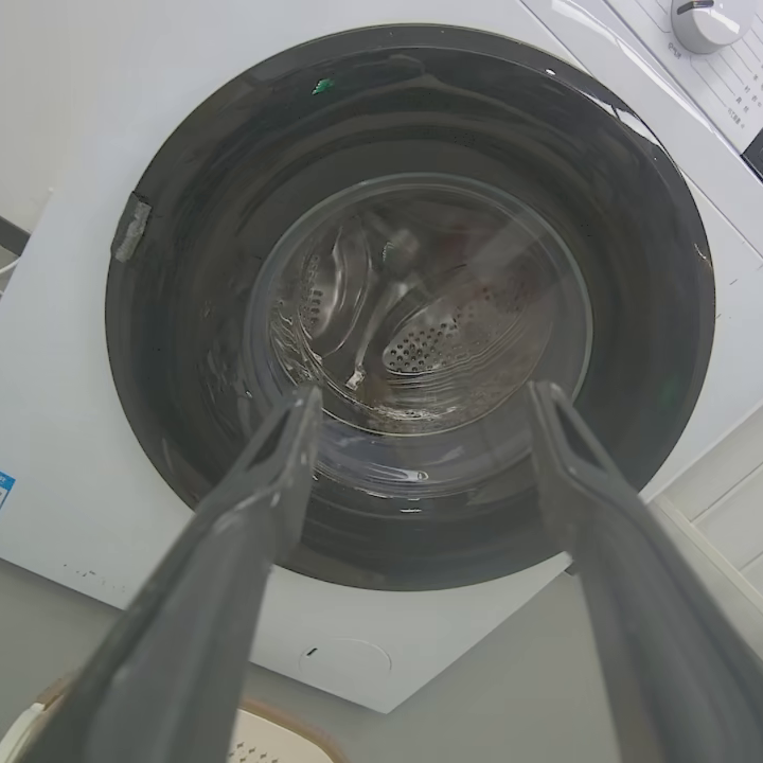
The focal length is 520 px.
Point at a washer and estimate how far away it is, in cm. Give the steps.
Position in the image: (410, 205)
Endpoints: (79, 145), (722, 435)
Apparent span = sqrt((722 - 79)^2 + (435 - 145)^2) = 705 px
Actual span ≈ 61.3 cm
Depth = focal length * actual span / apparent span = 520 * 61.3 / 705 = 45.2 cm
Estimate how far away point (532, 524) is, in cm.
51.6
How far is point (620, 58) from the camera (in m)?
0.38
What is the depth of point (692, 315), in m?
0.42
